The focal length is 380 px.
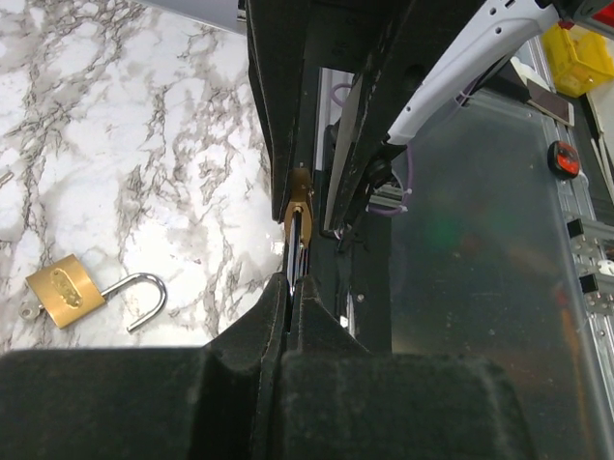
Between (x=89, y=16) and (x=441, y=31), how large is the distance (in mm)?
639

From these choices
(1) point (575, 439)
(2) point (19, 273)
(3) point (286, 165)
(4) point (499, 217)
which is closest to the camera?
(3) point (286, 165)

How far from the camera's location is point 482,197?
67.1 centimetres

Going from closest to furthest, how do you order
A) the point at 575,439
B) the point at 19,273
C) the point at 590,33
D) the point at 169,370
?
the point at 169,370, the point at 19,273, the point at 575,439, the point at 590,33

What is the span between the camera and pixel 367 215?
57.8 centimetres

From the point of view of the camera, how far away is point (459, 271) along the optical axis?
59.2cm

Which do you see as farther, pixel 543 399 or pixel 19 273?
pixel 543 399

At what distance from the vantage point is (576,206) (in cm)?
74.6

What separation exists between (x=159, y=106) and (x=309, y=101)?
0.241 m

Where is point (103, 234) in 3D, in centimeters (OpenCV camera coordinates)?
(-24.3, 0.5, 45.2)

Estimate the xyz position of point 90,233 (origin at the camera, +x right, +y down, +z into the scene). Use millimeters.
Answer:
(-257, 4, 448)

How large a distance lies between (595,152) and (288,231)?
9.273ft

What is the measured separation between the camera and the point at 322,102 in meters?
0.648

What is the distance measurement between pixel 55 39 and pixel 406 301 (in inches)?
24.51

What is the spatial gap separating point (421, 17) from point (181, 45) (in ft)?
1.930

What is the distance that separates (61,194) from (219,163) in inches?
7.82

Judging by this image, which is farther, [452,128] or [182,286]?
[452,128]

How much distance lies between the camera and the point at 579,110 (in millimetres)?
2450

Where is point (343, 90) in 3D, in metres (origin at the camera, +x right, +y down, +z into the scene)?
(0.065, -0.248, 0.675)

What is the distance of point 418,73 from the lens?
0.429ft

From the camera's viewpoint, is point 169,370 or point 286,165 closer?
point 169,370

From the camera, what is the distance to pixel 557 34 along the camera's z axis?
8.031ft

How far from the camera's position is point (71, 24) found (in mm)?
554
